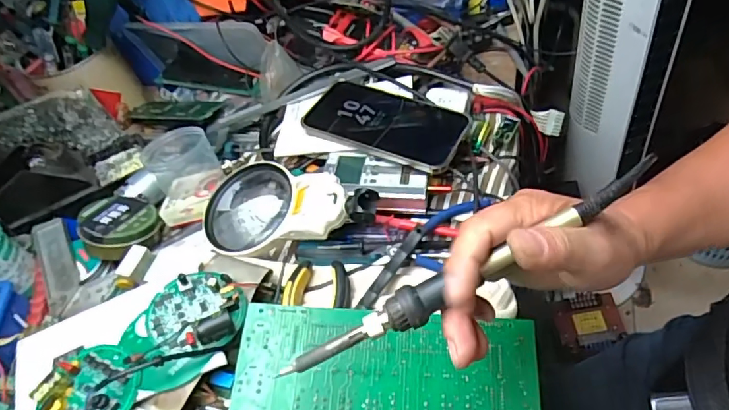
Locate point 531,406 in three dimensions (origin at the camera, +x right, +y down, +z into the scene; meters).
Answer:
(0.122, 0.147, 0.368)

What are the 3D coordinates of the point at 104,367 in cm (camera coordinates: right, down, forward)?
(-18.6, 11.9, 40.8)

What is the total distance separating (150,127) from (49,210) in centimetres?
13.9

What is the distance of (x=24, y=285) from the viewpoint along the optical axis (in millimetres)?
530

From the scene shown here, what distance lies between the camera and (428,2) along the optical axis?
2.050ft

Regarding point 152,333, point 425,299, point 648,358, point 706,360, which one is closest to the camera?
point 425,299

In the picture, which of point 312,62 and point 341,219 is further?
point 312,62

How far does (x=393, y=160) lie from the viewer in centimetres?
50.7

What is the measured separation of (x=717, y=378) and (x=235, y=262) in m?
0.383

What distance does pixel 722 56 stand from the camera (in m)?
1.191

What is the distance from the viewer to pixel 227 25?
0.577 meters

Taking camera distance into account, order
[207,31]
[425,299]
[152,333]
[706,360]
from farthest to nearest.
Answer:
1. [207,31]
2. [152,333]
3. [706,360]
4. [425,299]

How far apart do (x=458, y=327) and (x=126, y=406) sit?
256 millimetres

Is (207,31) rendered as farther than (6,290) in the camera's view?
Yes

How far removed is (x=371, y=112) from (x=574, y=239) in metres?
0.319

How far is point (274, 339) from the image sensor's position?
38.7cm

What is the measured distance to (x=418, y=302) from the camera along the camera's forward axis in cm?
27.1

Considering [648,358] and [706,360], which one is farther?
[648,358]

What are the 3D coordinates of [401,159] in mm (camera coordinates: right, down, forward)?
(37, -43, 499)

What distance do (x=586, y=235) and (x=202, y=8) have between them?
495 millimetres

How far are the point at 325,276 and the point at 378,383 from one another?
0.402ft

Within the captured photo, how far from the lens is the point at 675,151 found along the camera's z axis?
1267mm

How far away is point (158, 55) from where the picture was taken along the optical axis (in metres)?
0.670
